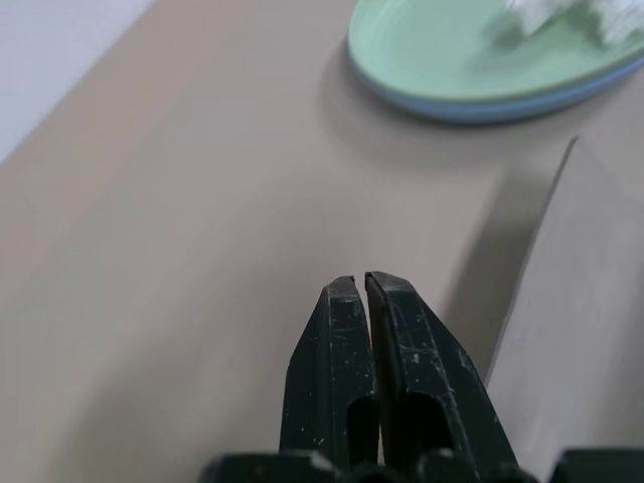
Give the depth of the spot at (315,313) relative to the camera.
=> That's 7.9 centimeters.
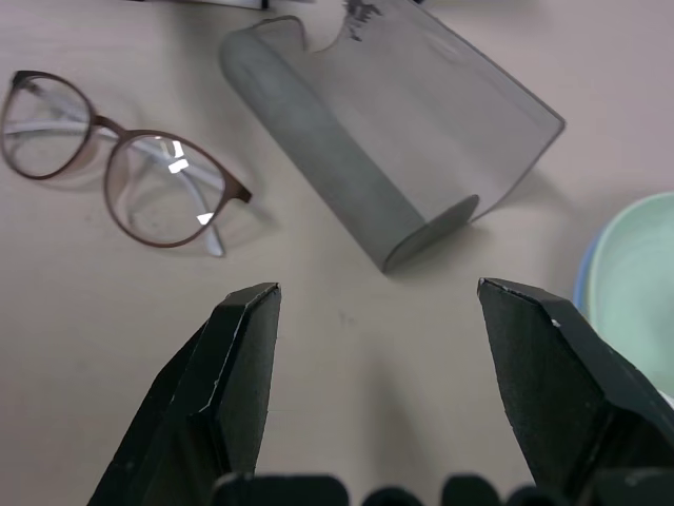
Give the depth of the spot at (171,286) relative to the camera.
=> That's 16.6 centimeters.
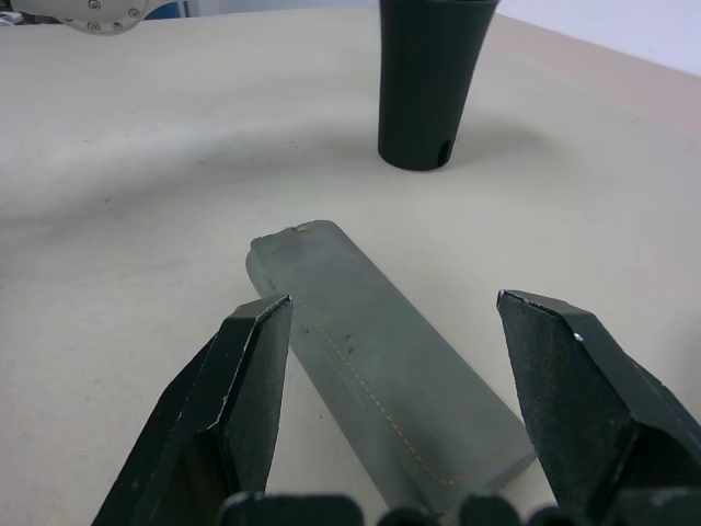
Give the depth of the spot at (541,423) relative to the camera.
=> That's 8.1 centimeters.
